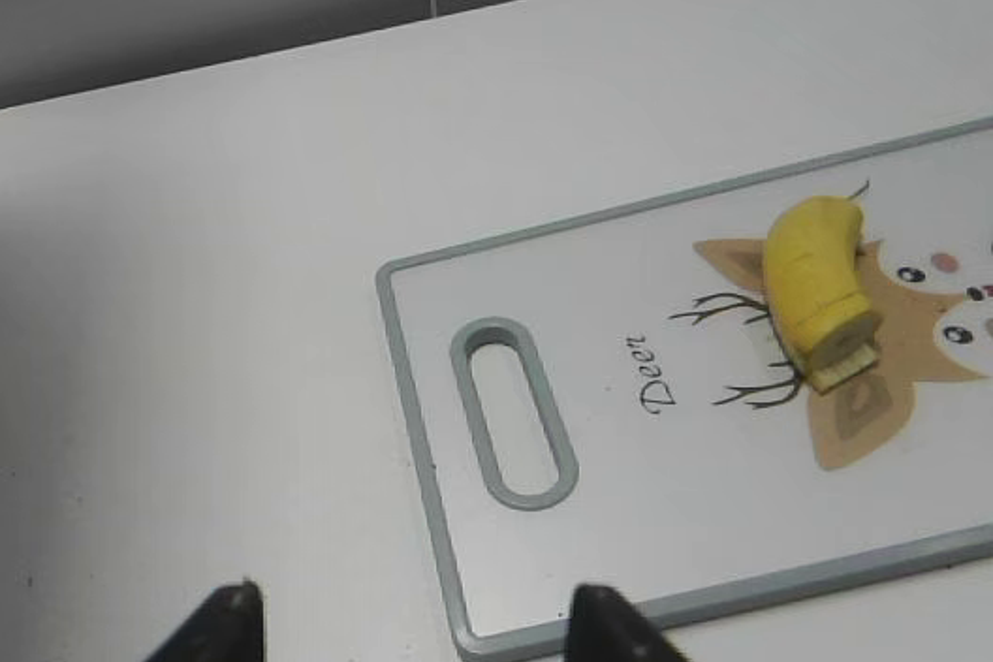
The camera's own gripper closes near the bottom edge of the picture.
Give me the fingertip distance to the board at x=420, y=418. (in centimeters) Round it.

29 cm

